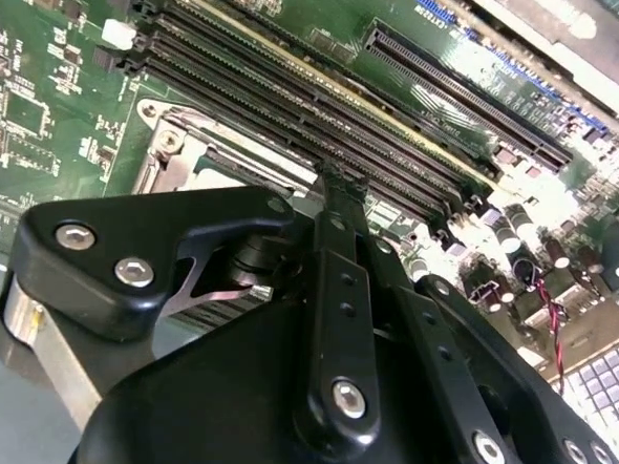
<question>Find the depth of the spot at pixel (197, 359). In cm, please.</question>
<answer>6.5</answer>
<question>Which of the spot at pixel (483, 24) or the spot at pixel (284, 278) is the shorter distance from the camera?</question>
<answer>spot at pixel (483, 24)</answer>
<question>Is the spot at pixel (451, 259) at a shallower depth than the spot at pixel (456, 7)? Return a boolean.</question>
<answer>False</answer>
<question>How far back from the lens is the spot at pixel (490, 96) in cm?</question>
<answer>15.0</answer>
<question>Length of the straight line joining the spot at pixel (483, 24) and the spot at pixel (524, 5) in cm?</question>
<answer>0.7</answer>
